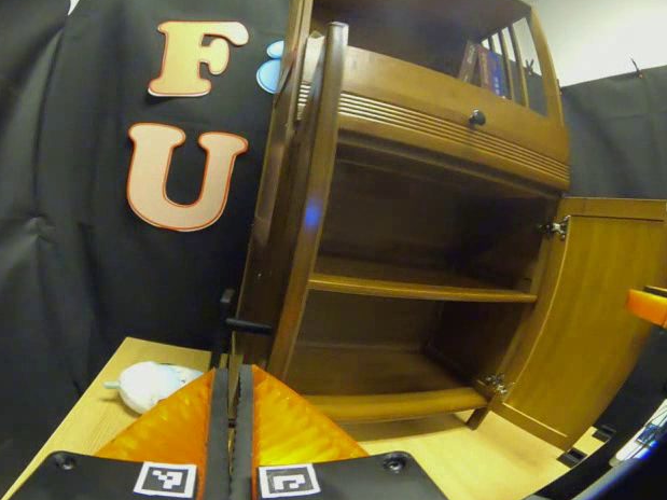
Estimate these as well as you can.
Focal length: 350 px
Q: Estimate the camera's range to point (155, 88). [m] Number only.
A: 0.769
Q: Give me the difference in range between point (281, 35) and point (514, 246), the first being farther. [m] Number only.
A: 0.155
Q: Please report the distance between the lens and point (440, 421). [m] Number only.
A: 0.720
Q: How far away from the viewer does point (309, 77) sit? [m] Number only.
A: 0.417
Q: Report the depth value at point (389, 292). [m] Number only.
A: 0.505
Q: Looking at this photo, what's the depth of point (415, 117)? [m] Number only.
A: 0.465
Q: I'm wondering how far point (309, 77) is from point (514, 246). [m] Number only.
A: 0.596
